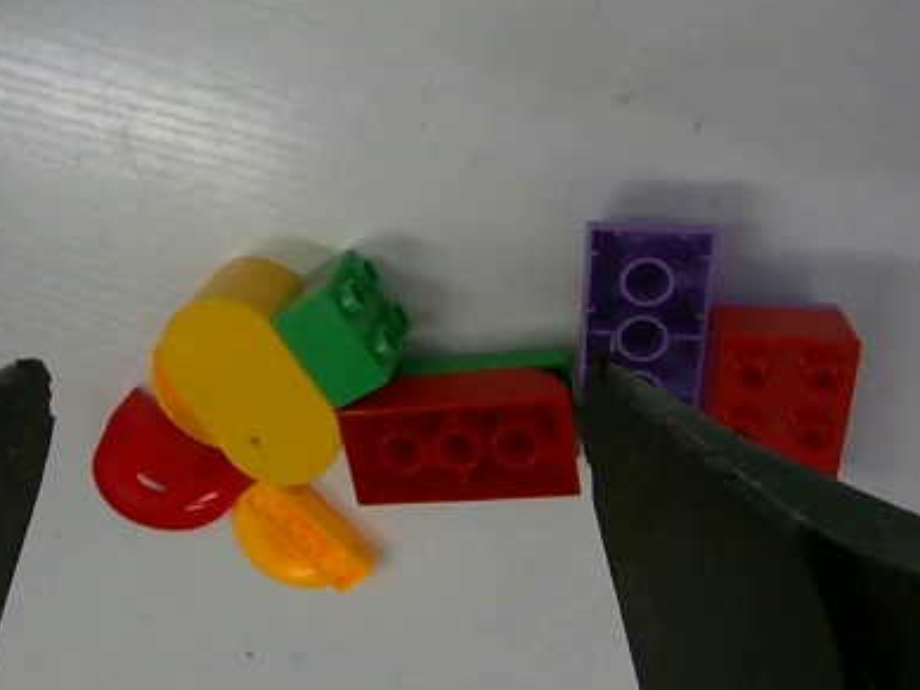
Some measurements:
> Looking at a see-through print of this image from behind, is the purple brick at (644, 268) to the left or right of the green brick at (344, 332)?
left
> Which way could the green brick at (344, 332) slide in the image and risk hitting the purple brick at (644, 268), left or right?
right
